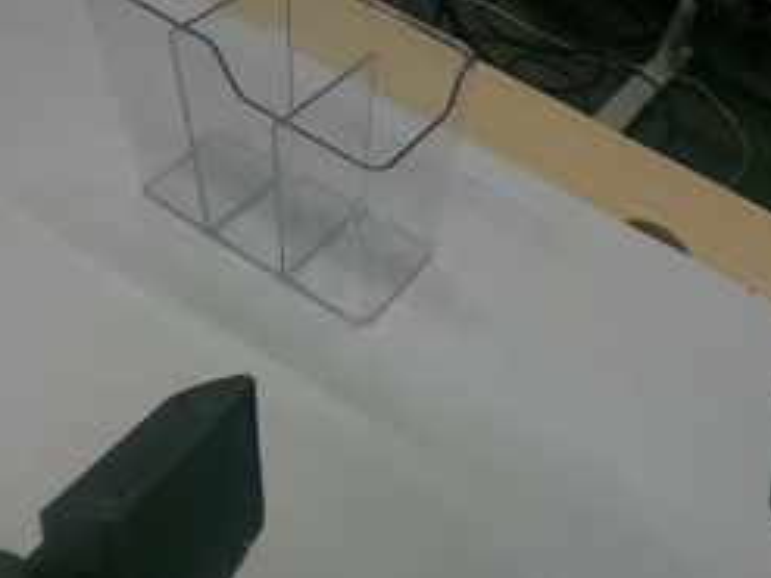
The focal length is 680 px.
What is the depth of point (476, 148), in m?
0.362
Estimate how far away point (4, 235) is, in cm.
28.3
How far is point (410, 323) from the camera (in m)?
0.293
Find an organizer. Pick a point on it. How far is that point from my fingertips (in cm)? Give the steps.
Where the fingertips would meet: at (508, 410), depth: about 11.2 cm
Organizer: at (294, 151), depth: about 23.1 cm
Forward = object depth - fingertip depth = 23.1 - 11.2 = 11.9 cm
Right of the fingertips: about -6.3 cm
Down from the fingertips: about -8.1 cm
Distance = sqrt(forward^2 + right^2 + down^2) = sqrt(11.9^2 + (-6.3)^2 + (-8.1)^2) = 15.7 cm
